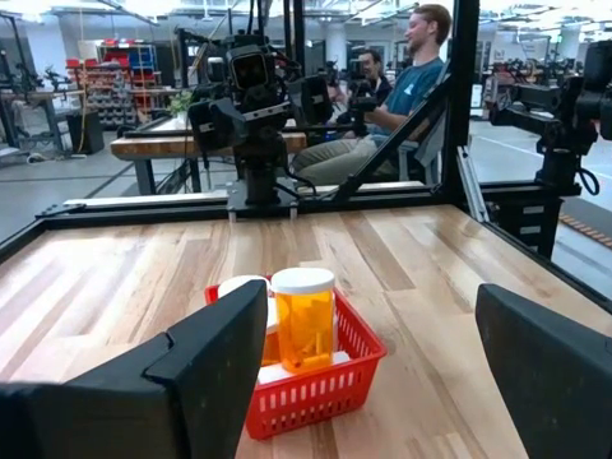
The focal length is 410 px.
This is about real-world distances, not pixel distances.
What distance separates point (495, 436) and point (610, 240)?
10.316 feet

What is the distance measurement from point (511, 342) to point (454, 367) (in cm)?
29.4

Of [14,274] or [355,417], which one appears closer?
[355,417]

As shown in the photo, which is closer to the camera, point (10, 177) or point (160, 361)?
point (160, 361)

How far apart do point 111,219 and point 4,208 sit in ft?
11.889

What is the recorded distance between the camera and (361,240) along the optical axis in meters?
0.636

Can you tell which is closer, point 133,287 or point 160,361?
point 160,361

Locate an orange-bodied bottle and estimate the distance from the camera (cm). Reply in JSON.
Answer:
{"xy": [302, 319], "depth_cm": 28.4}

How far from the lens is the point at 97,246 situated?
656 millimetres

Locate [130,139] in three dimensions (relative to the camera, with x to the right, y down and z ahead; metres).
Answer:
(-0.712, -0.367, 1.750)

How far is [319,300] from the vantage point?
0.281m

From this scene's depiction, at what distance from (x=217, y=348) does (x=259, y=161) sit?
67.3cm

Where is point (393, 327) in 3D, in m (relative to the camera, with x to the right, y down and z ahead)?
(0.090, 0.099, 0.415)

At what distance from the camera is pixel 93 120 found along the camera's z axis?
5.196m

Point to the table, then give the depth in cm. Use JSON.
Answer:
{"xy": [421, 253], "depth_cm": 58.1}

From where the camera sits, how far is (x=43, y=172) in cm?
480.7

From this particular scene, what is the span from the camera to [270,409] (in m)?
0.283

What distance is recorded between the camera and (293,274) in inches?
11.75

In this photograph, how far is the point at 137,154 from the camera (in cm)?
172.4
